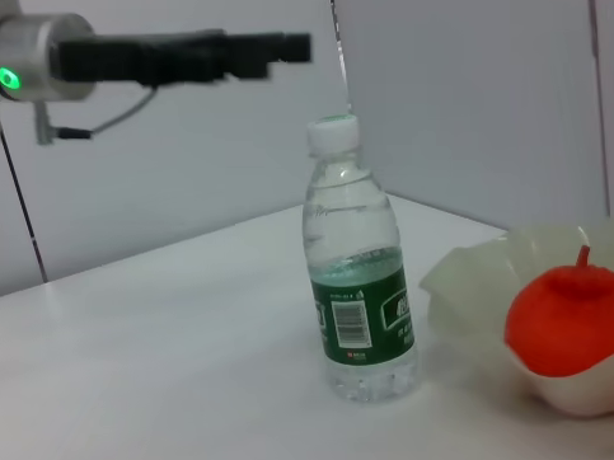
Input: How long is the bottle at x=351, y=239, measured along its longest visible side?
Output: At its longest, the bottle at x=351, y=239 measures roughly 18.3cm.
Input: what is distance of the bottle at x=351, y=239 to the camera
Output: Along the camera's viewing axis, the bottle at x=351, y=239 is 45.9cm out.
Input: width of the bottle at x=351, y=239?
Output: The breadth of the bottle at x=351, y=239 is about 5.7cm.
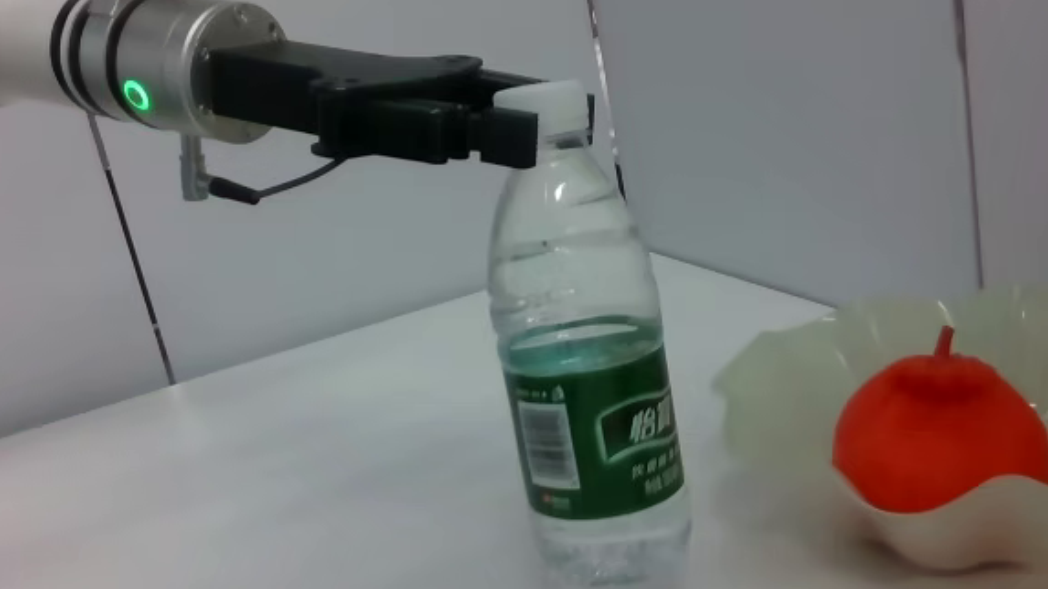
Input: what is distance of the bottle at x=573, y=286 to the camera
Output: Along the camera's viewing axis, the bottle at x=573, y=286 is 40.8cm out.
